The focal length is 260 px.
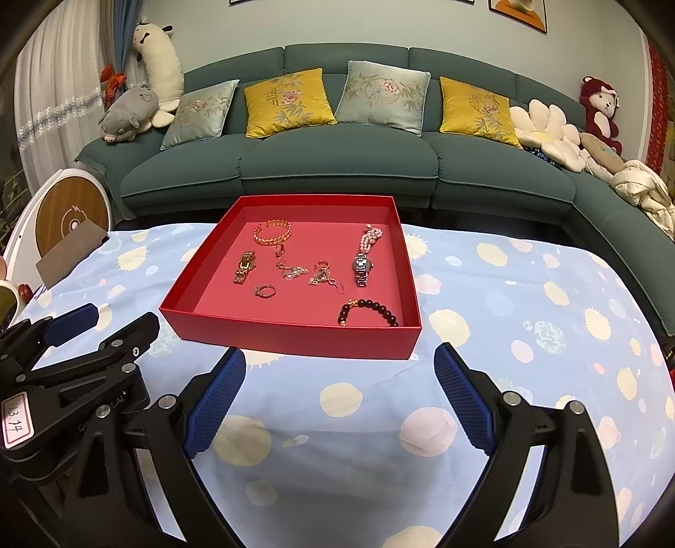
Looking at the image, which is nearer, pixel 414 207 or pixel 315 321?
pixel 315 321

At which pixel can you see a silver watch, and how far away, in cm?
(362, 269), 29.2 cm

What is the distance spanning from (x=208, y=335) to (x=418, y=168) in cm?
80.2

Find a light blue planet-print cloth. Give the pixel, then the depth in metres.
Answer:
(527, 295), 0.269 metres

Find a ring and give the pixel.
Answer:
(265,291)

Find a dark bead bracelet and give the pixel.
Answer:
(367, 312)

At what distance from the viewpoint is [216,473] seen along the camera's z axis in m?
0.14

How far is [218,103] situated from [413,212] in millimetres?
1108

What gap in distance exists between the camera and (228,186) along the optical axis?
2.829ft

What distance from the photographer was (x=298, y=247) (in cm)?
35.2

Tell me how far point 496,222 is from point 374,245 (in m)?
0.95

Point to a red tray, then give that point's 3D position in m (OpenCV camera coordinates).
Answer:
(295, 335), at (-0.034, 0.050, 0.203)

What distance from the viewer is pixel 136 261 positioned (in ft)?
1.10

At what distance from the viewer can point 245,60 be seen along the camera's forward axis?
3.504ft

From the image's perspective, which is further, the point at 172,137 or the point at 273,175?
the point at 172,137

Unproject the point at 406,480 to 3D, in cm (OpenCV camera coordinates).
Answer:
(5.0, 15.0, 13.9)

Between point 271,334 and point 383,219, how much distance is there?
0.839 ft

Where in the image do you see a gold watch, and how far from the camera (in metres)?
(244, 267), 0.313 metres

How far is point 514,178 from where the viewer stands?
2.453 ft

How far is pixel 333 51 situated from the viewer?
3.394ft

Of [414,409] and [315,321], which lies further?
[315,321]

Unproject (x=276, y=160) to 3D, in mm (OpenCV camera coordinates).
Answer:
(-211, -389, 816)

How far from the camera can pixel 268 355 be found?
0.23 m
